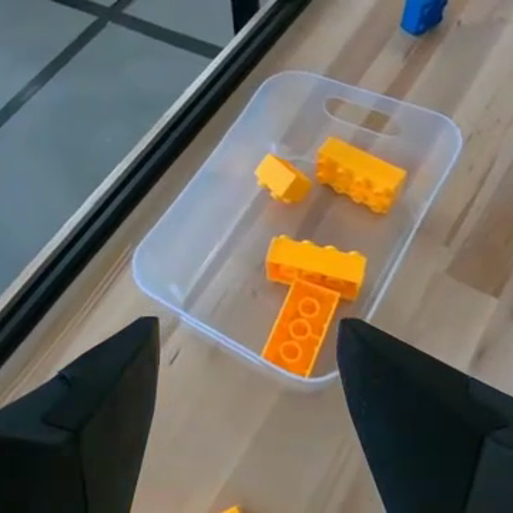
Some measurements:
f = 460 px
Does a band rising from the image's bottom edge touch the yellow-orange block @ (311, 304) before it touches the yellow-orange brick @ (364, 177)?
Yes
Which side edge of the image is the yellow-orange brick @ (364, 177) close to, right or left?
Right
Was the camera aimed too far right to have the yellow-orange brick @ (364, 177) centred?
No
